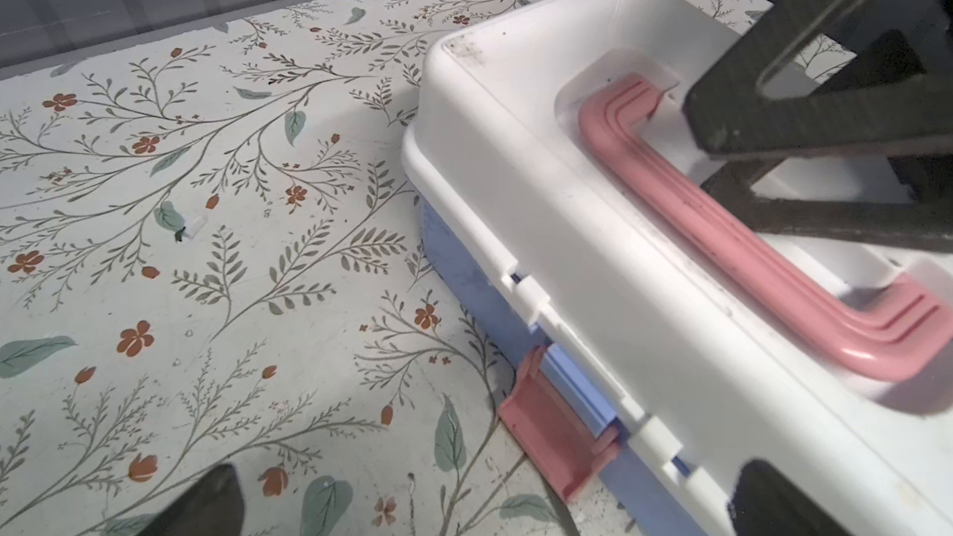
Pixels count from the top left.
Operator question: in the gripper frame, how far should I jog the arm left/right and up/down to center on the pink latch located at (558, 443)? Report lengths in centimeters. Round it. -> 3 right, then 9 down
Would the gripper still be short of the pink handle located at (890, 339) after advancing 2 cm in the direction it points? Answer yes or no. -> Yes.
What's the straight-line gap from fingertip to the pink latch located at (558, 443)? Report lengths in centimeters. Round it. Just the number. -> 12
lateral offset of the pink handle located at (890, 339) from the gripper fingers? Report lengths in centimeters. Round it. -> 11 right
